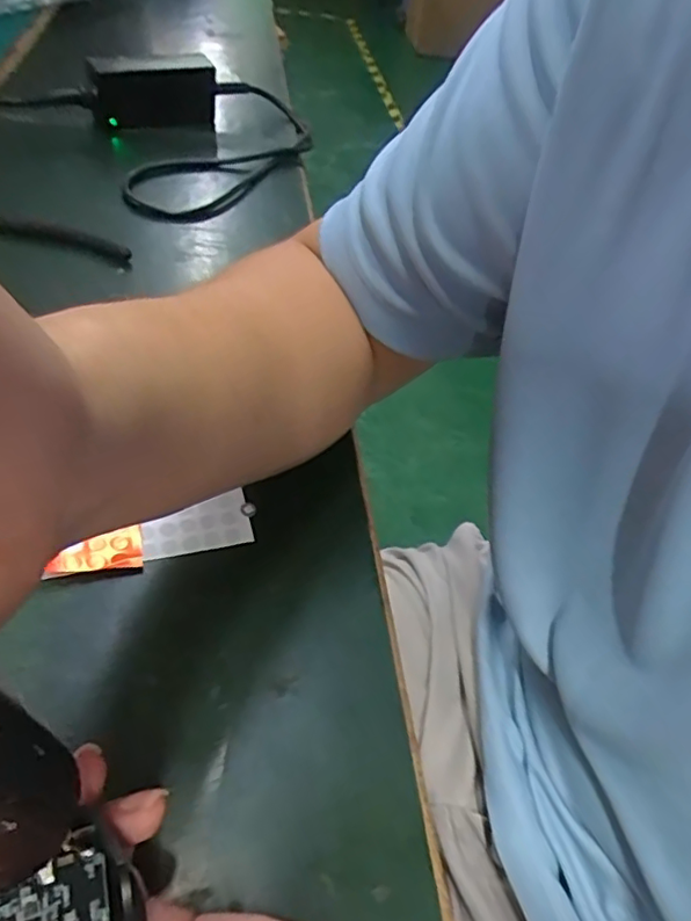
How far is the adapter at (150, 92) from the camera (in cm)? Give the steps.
Opposite edges: (91, 90), (215, 87)
Real span: about 11.9 cm
Apparent span = sqrt((215 - 91)^2 + (90 - 87)^2) = 124 px
Focal length: about 650 px
Distance from the camera = focal length * real span / apparent span = 650 * 11.9 / 124 = 62.4 cm
